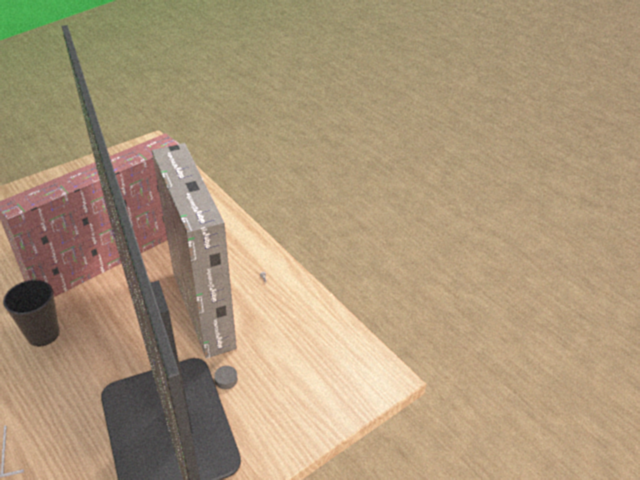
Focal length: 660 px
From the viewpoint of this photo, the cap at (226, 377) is 105 centimeters away.
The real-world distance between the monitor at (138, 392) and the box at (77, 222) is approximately 32 centimeters.
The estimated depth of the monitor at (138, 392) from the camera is 103 centimeters.
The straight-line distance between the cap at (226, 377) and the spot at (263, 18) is 336 centimeters.
